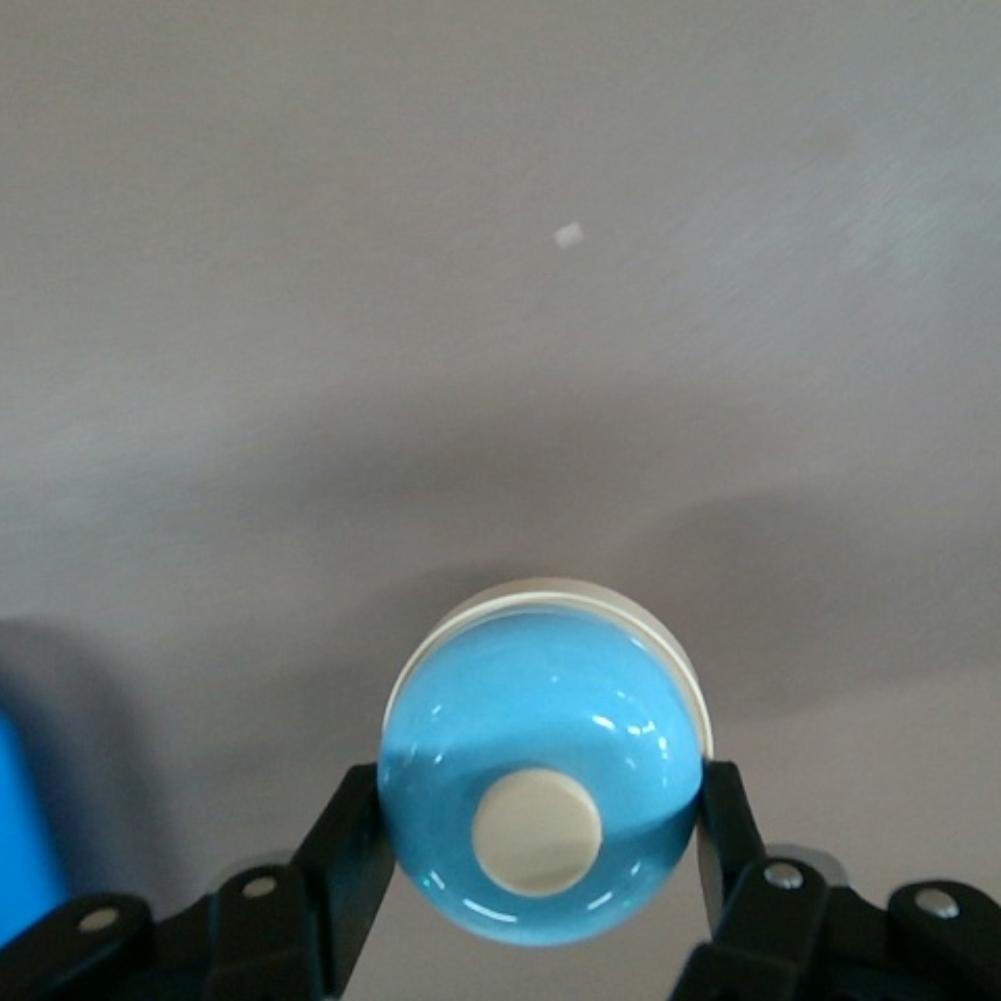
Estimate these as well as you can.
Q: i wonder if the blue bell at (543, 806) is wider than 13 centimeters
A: No
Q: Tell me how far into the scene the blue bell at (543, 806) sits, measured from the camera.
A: 0.12 meters
